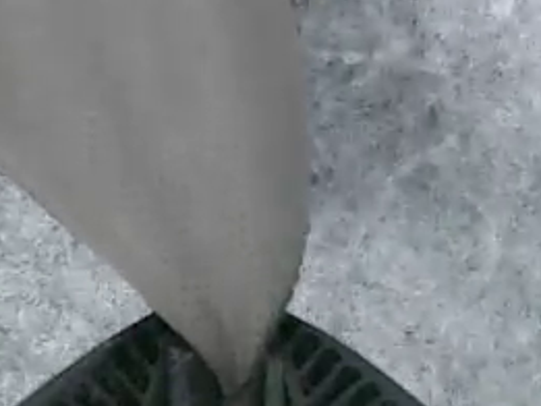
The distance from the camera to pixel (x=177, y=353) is 12.3cm.
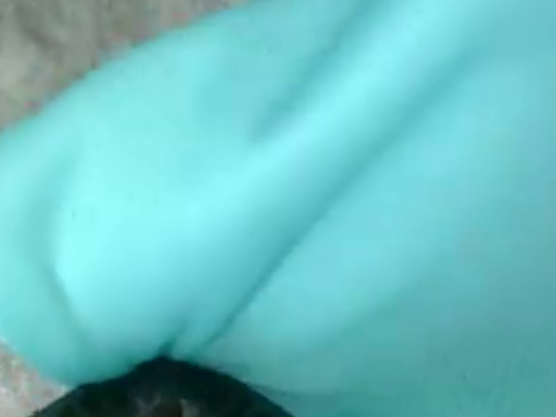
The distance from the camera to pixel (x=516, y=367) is 13.7cm.
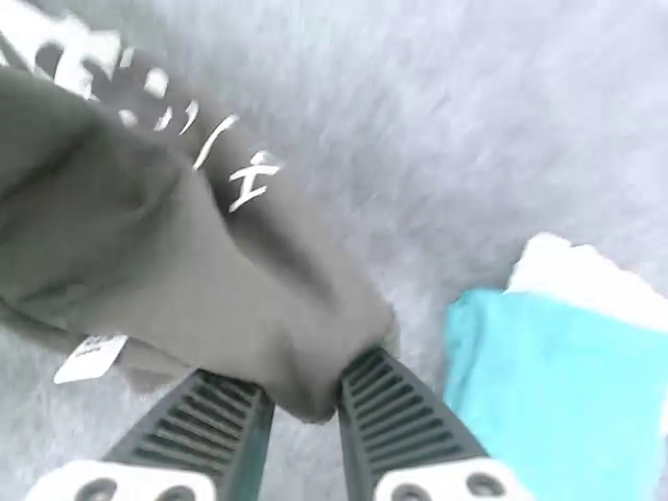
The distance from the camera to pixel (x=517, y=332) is 29.2cm.
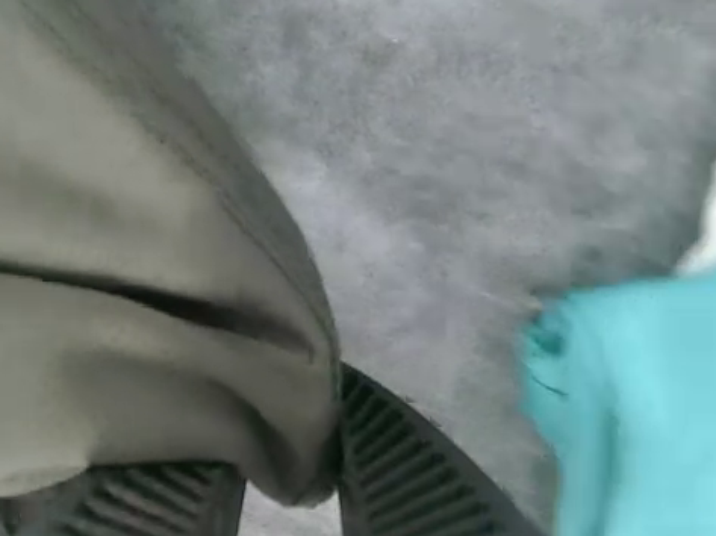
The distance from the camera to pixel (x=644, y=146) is 16.0cm.
